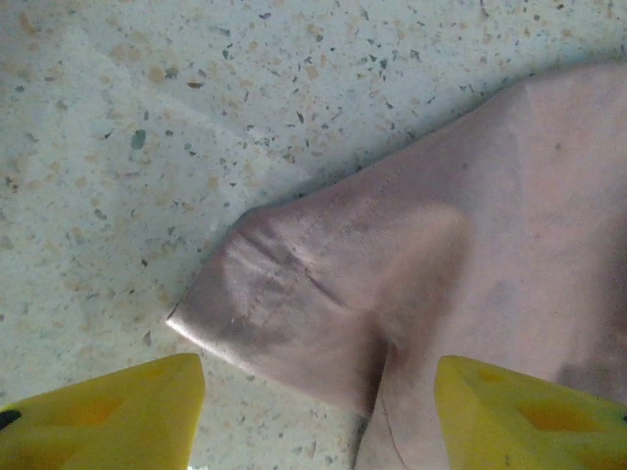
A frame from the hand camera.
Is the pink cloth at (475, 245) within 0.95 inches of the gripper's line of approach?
No
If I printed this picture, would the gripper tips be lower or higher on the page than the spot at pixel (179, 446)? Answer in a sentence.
The gripper tips are higher in the picture.
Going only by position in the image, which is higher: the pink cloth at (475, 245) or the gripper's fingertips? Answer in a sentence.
In the image, the pink cloth at (475, 245) appears higher than the gripper's fingertips.
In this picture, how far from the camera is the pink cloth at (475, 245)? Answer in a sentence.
The camera is 5.2 inches from the pink cloth at (475, 245).
